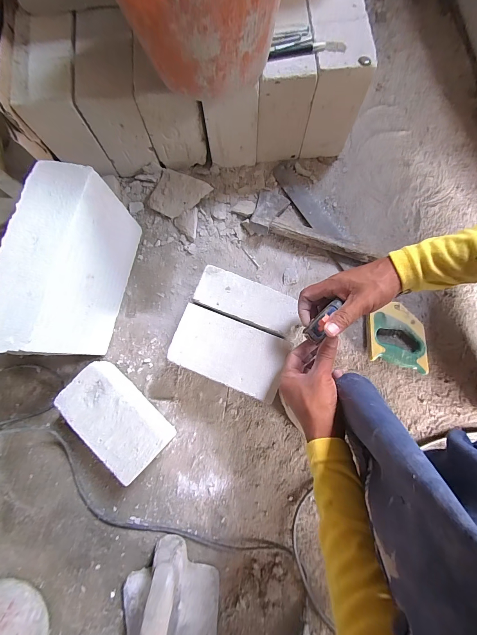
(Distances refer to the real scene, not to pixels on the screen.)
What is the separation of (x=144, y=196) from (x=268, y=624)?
2.847ft

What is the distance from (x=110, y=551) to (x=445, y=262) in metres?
0.712

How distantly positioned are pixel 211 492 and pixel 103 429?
0.230 metres

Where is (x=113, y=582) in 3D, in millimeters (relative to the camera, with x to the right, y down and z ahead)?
(-221, 468, 504)

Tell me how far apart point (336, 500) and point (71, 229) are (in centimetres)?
50.2

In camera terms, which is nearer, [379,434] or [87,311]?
[379,434]

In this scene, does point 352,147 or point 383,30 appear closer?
point 352,147

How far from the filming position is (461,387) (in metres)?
0.556

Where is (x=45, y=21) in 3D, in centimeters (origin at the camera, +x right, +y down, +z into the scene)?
(-34.6, -53.1, 48.1)

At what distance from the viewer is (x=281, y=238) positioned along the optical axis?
606 millimetres

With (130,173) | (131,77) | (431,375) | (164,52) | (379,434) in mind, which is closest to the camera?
(379,434)

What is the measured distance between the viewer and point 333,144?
58.9 centimetres

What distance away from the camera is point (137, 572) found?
504 millimetres

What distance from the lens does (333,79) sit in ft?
1.499

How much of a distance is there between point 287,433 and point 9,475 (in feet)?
1.763

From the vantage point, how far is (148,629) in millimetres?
384

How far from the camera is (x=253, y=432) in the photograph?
1.778 feet

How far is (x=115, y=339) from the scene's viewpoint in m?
0.578

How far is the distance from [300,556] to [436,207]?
771 millimetres

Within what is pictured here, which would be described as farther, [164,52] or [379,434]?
[164,52]

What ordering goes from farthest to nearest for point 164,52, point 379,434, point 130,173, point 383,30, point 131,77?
point 383,30
point 130,173
point 131,77
point 164,52
point 379,434

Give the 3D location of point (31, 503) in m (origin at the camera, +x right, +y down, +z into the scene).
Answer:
(-0.386, 0.347, 0.529)

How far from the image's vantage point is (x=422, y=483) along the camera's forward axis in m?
0.163
